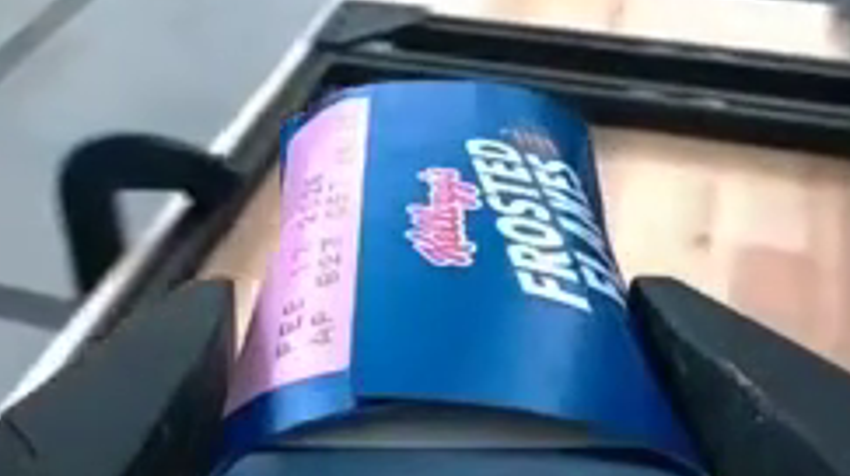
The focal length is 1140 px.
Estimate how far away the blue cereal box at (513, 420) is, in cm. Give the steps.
Real span ≈ 3.4 cm
Edges: (229, 420), (676, 420)
Span in the image = 676 − 229 = 447 px
Distance = focal length × real span / span in the image = 1140 × 3.4 / 447 = 8.7 cm
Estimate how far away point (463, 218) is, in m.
0.103
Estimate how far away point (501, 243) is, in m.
0.100
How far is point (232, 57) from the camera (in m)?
2.617
